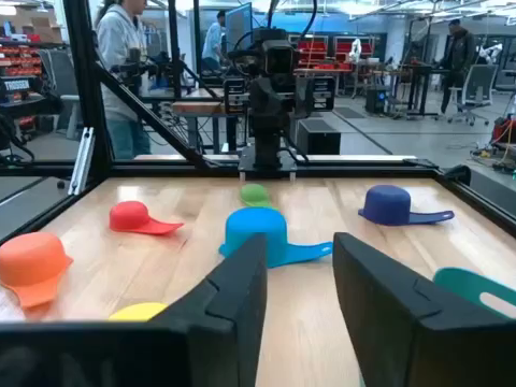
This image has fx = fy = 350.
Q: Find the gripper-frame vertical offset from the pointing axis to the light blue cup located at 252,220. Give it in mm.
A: Move 131 mm down.
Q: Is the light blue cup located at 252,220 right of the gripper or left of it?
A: Left for the light blue cup located at 252,220.
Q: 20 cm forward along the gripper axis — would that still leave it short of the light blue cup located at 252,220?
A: yep
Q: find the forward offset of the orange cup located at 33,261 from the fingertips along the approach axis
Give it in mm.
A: About 229 mm along the axis.
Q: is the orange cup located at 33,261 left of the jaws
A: yep
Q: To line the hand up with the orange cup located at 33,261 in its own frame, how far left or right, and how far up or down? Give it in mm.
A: It's 270 mm left and 149 mm down.
